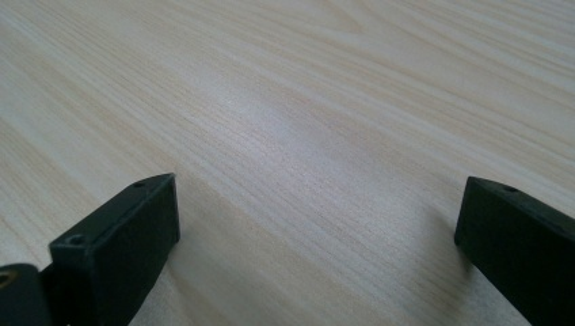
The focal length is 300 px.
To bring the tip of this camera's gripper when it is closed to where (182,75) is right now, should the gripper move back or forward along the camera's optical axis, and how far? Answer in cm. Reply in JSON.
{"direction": "forward", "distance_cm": 1.8}

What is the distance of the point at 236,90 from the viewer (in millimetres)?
127

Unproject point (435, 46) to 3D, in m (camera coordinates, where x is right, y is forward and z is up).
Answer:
(0.070, 0.139, 0.055)

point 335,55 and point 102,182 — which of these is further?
point 335,55

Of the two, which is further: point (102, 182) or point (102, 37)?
point (102, 37)

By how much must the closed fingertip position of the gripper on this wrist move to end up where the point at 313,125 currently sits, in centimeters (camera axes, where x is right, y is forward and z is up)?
(0.2, 0.6, 2.1)

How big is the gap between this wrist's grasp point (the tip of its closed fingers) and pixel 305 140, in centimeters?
1.6

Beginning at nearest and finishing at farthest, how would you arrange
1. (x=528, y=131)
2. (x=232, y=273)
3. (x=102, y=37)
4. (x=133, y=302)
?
(x=133, y=302) → (x=232, y=273) → (x=528, y=131) → (x=102, y=37)

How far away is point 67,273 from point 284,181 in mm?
69

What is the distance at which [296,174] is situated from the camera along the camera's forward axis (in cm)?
10.9

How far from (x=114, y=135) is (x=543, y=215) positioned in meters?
0.135

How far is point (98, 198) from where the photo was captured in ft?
0.342

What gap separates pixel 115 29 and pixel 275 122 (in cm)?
9.8

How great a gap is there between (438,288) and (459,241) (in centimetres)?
1.7

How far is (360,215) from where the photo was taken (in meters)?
0.102

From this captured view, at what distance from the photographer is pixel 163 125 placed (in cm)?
11.9

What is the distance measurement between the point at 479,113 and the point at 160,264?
0.129 m

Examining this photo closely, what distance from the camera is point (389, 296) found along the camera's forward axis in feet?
0.294

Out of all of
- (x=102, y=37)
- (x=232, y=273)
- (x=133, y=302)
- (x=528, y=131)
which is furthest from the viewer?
(x=102, y=37)

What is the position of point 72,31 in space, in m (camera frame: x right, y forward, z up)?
(-0.106, 0.144, 0.064)

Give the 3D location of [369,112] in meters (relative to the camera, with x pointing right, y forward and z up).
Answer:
(0.034, 0.121, 0.021)

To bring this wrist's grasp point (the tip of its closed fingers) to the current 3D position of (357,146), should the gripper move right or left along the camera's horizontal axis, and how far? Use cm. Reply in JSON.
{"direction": "right", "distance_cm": 1.8}

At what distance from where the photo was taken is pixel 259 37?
0.465 feet

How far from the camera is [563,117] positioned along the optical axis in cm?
12.0

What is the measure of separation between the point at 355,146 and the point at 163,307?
3.35 inches

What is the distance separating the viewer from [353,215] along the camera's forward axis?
4.00 inches

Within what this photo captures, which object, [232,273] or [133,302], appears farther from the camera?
[232,273]
